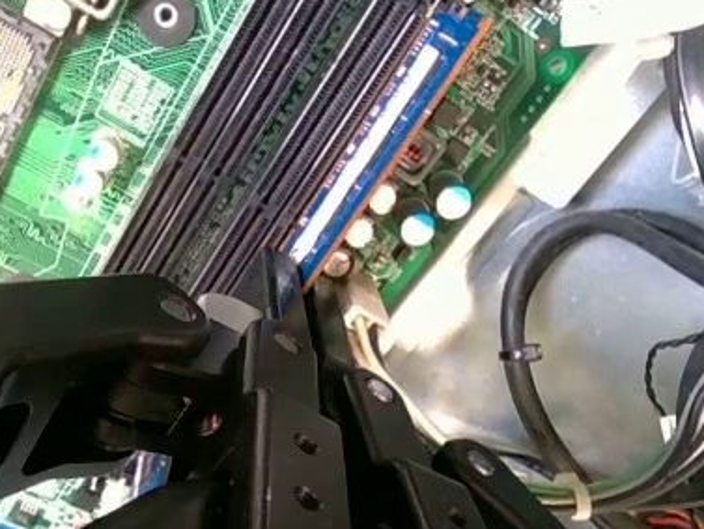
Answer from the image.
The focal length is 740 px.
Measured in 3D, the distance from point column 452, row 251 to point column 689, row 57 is 7.1cm.
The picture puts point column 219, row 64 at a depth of 15.3cm.
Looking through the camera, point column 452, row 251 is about 19.3cm away.
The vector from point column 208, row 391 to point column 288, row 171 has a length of 6.8cm.
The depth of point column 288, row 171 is 16.3cm.
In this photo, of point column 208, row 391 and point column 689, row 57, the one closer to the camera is point column 208, row 391.
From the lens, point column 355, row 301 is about 16.0cm away.
